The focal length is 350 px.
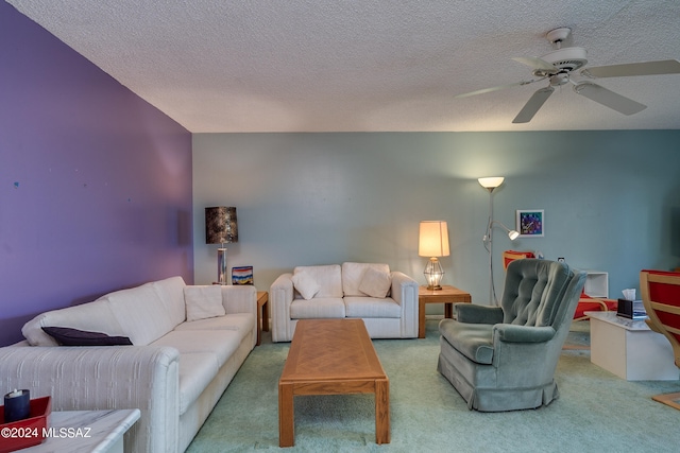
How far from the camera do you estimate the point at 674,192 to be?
16.2 ft

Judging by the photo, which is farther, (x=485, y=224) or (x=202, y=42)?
(x=485, y=224)

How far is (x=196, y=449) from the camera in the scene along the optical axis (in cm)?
202

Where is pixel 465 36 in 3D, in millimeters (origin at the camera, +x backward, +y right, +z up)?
(-2369, 850, 1284)

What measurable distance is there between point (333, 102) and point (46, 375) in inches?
122

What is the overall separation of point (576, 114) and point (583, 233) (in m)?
1.77

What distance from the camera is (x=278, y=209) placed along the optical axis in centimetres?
480

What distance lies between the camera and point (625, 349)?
114 inches

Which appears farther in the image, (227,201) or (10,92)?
(227,201)

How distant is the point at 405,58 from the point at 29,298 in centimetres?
299

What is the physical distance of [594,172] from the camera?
4934 millimetres

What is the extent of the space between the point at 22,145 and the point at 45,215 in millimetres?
442

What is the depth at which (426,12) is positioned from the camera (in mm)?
2088

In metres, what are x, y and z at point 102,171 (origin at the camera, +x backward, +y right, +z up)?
(-2.81, -1.90, 0.44)

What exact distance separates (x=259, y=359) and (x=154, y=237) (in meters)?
1.67

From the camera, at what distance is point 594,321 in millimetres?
3268

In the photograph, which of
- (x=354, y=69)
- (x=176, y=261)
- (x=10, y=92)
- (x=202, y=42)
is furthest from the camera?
(x=176, y=261)

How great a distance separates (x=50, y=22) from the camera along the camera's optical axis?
2.16 metres

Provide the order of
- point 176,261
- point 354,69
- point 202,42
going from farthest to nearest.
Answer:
point 176,261 → point 354,69 → point 202,42

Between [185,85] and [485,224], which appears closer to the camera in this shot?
[185,85]

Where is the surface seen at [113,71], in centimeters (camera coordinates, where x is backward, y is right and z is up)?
(-284, -184, 126)

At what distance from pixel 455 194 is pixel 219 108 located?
3.23 m

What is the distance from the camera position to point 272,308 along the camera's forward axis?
386cm
